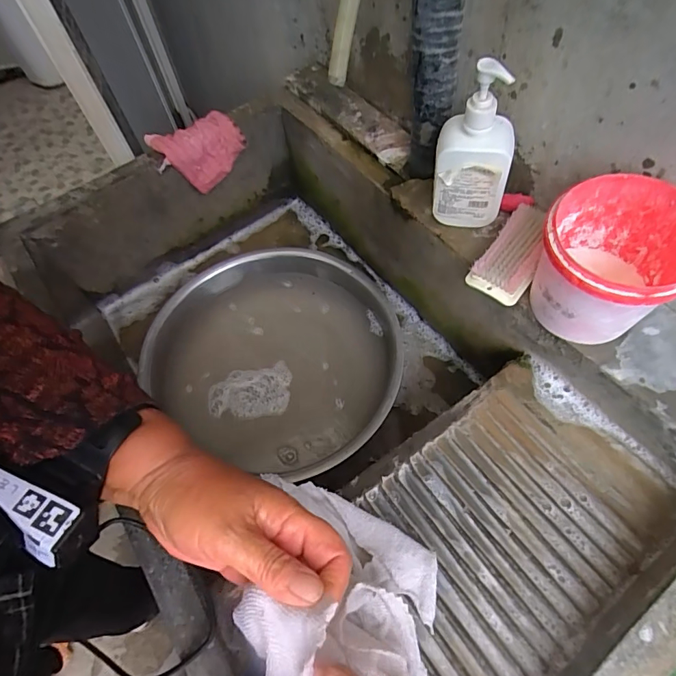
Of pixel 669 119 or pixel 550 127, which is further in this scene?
pixel 550 127

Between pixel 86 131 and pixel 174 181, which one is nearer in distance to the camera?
pixel 174 181

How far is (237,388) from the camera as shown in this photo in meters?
0.650

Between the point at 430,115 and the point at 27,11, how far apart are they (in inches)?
22.24

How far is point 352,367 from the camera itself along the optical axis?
0.642 meters

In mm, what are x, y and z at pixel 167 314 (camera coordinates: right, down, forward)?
(-266, -37, 682)

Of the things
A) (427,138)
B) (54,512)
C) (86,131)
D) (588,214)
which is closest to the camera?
(54,512)

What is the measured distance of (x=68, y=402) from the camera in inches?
10.23

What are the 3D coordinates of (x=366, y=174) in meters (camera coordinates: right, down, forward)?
(0.042, -0.240, 0.640)

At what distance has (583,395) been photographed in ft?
1.684

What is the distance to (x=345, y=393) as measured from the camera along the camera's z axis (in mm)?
626

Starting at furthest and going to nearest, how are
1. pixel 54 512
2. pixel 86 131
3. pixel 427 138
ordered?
1. pixel 86 131
2. pixel 427 138
3. pixel 54 512

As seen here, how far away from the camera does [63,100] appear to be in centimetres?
180.5

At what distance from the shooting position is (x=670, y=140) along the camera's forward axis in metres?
0.391

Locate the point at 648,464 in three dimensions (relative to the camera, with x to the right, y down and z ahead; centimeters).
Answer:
(33.6, 13.6, 47.2)

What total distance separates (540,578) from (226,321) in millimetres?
532

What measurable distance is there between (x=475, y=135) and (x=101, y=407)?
16.85 inches

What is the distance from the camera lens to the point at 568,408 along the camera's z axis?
51.5 centimetres

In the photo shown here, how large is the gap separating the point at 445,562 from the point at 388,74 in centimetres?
63.6

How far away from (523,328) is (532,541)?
235 mm

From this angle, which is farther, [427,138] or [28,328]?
[427,138]

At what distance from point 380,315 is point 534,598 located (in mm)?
402

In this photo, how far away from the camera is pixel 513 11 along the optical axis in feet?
1.434
